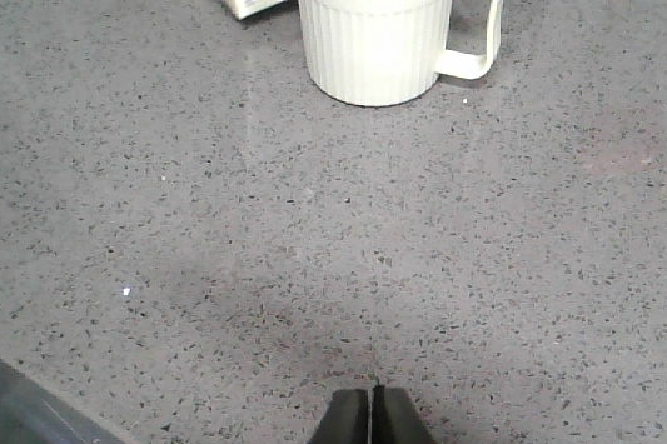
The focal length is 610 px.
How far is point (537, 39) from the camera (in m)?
0.36
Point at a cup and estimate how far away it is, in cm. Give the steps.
Location: (376, 53)
Endpoints: (305, 53), (496, 53)
Size in the image = 496 - 305 = 191 px
Real size: about 9.7 cm
Depth = focal length * real size / size in the image = 610 * 9.7 / 191 = 31.0 cm
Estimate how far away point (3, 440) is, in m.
0.23
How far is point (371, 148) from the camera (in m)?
0.31
